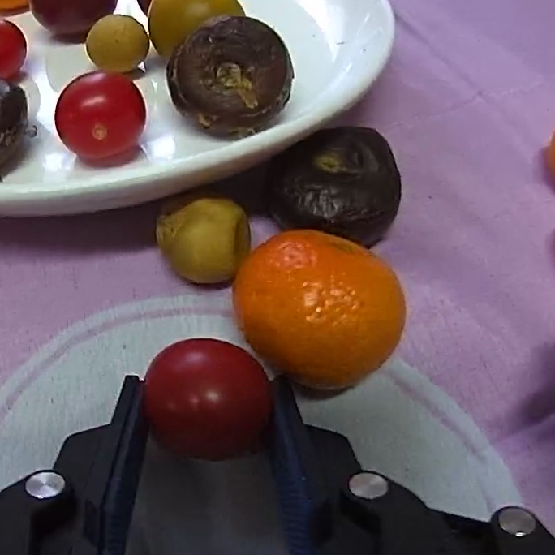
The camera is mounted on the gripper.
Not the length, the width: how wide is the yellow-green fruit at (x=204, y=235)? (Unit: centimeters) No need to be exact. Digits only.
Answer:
3
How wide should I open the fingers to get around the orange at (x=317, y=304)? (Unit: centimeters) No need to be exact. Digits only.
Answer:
4
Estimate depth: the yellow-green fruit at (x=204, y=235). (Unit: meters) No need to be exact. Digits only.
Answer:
0.13
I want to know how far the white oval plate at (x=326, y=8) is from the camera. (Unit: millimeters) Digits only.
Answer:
215
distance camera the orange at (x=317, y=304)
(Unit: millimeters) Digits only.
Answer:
108
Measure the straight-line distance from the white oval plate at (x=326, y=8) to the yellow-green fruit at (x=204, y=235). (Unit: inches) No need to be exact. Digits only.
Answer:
6
